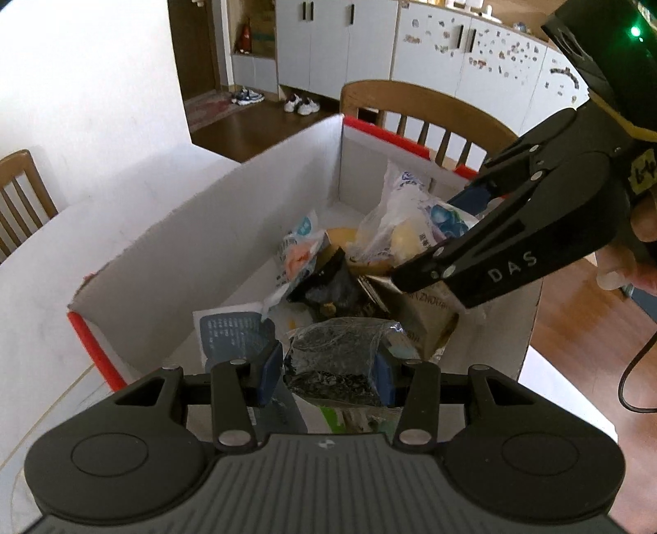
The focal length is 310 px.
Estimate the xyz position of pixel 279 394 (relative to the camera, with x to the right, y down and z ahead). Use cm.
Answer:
(-2.8, 7.2, 17.5)

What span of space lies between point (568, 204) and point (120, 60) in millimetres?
1175

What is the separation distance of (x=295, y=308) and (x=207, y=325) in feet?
0.22

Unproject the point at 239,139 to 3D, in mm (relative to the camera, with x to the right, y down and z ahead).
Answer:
(-596, -940, 1921)

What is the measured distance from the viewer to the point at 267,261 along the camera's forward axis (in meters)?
0.29

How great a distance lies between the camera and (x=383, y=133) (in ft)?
0.81

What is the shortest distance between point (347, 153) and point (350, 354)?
0.22 meters

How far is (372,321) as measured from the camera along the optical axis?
5.84 inches

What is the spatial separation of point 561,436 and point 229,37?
3115mm

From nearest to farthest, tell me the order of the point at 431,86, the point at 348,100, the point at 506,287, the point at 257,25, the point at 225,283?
the point at 506,287 → the point at 225,283 → the point at 348,100 → the point at 431,86 → the point at 257,25

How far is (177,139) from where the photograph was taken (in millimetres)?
1053

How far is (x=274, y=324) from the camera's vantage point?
8.58 inches

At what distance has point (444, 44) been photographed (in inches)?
46.84

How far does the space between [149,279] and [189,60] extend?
2933mm

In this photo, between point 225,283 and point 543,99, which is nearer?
point 225,283

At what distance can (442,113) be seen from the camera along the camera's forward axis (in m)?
0.56

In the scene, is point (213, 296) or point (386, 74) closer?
point (213, 296)

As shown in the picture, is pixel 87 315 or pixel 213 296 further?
pixel 213 296

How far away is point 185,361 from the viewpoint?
223 millimetres

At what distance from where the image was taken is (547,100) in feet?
3.36

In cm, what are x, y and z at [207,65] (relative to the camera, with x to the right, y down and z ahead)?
(-112.2, -198.1, 224.7)

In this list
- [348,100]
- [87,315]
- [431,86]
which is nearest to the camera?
[87,315]

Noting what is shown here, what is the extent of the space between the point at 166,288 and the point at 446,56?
1.74m
